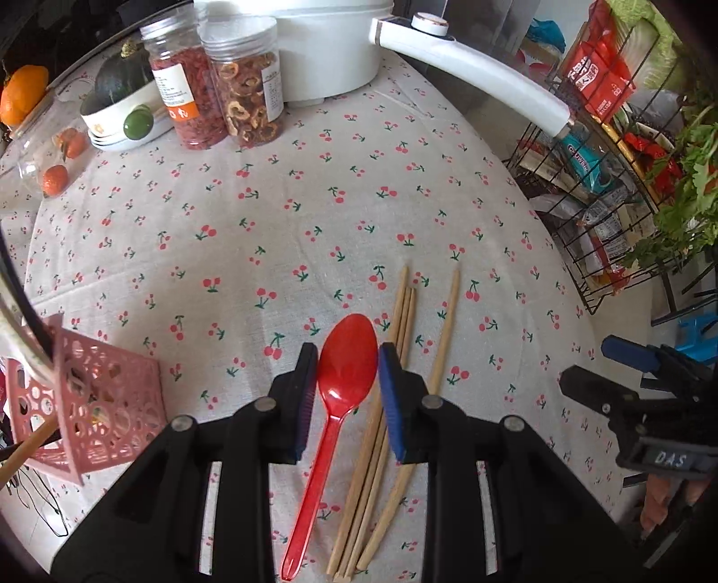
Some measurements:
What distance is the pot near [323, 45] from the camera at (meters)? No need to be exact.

~0.18 meters

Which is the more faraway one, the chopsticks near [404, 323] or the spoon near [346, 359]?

The chopsticks

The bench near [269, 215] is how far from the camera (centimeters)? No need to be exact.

~21 centimeters

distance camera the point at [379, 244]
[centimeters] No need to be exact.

~21 centimeters

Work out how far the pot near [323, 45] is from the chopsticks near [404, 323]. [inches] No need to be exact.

~10 inches

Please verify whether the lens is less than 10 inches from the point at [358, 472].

Yes

